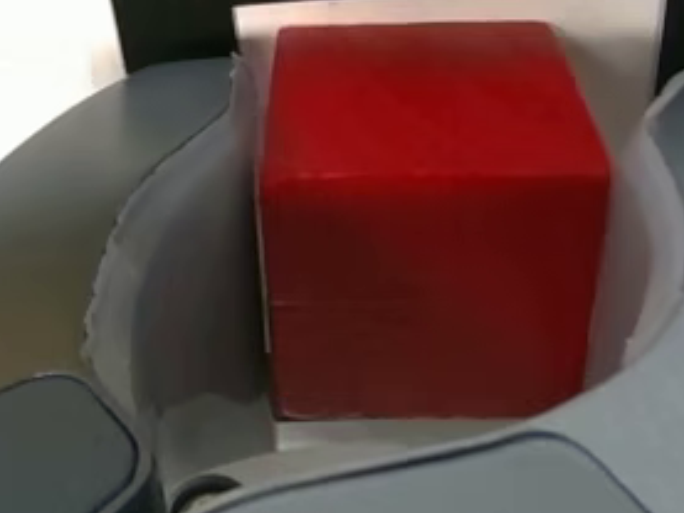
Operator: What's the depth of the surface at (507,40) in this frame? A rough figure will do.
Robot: 0.14 m
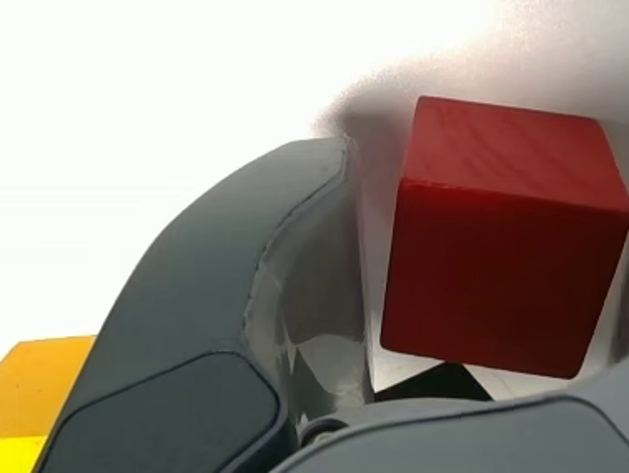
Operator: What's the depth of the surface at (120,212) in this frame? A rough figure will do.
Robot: 0.18 m
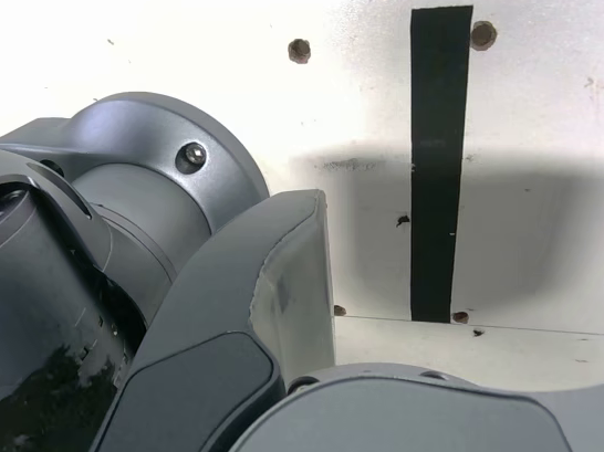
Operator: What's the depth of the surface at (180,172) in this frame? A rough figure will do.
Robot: 0.18 m
